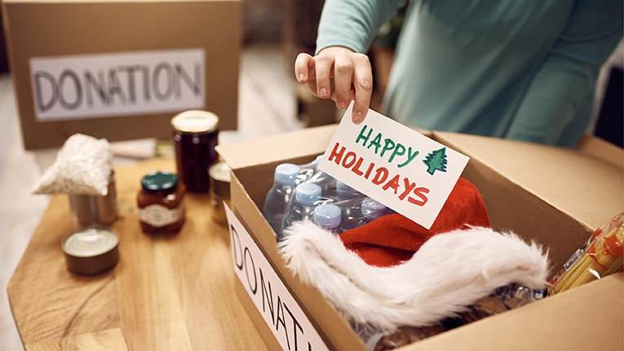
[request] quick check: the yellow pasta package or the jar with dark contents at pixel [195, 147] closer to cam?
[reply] In this photo, of the yellow pasta package and the jar with dark contents at pixel [195, 147], the one closer to the camera is the yellow pasta package.
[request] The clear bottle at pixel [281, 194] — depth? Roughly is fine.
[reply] From where the picture was taken, the clear bottle at pixel [281, 194] is about 0.84 m away.
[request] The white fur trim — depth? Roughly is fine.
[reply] Along the camera's viewing axis, the white fur trim is 0.65 m out.
